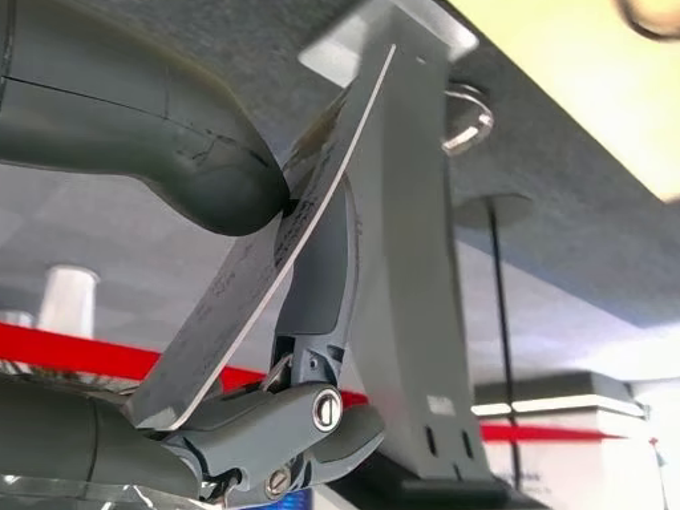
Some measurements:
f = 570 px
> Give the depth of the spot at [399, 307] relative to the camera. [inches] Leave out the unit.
41.4
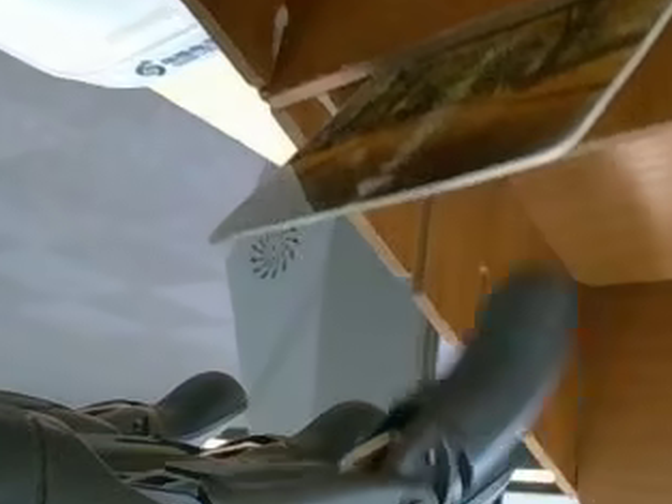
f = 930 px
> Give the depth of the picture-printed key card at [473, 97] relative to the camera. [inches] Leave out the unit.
4.5
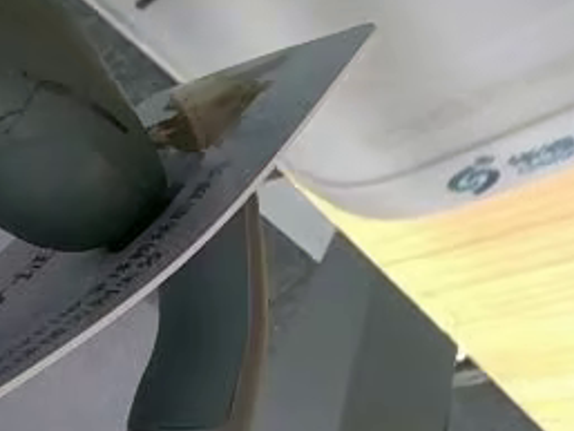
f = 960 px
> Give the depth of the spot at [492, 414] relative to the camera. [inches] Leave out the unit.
78.2
